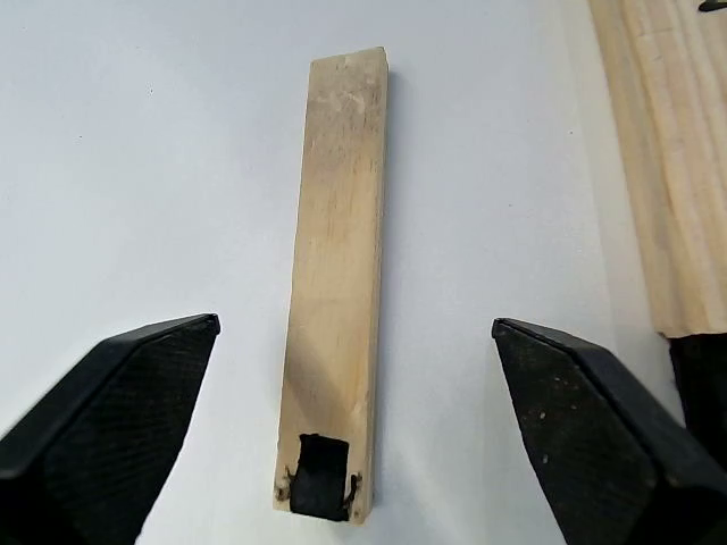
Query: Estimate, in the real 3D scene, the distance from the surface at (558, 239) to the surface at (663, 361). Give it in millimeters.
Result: About 45 millimeters.
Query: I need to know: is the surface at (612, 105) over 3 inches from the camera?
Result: yep
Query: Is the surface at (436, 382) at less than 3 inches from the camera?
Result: nope
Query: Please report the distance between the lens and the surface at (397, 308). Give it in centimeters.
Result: It's roughly 11.5 centimeters from the lens.
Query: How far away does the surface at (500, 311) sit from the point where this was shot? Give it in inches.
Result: The camera is 4.3 inches from the surface at (500, 311).
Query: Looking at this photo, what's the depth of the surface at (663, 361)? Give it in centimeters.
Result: It's roughly 9.8 centimeters from the lens.
